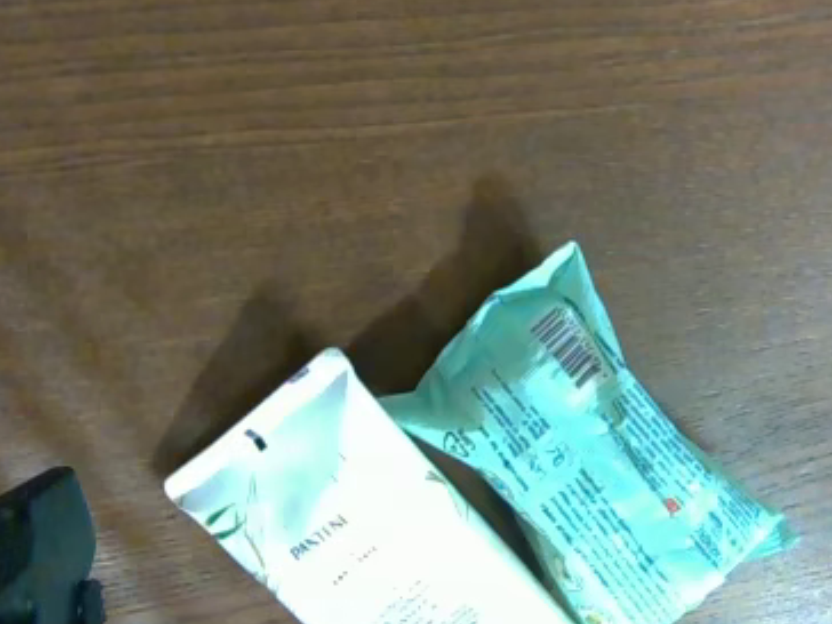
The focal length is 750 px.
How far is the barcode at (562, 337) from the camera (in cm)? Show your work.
True size ≈ 2.4 cm
Endpoints: (544, 314), (595, 376)
Size in the image = sqrt((595 - 544)^2 + (376 - 314)^2) = 80 px
Distance = focal length * true size / size in the image = 750 * 2.4 / 80 = 22.5 cm
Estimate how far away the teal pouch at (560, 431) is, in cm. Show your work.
True size ≈ 11.1 cm
Endpoints: (473, 316), (692, 606)
Size in the image = sqrt((692 - 473)^2 + (606 - 316)^2) = 363 px
Distance = focal length * true size / size in the image = 750 * 11.1 / 363 = 22.9 cm
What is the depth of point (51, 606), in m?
0.083
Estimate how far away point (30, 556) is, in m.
0.079
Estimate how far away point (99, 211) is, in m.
0.221
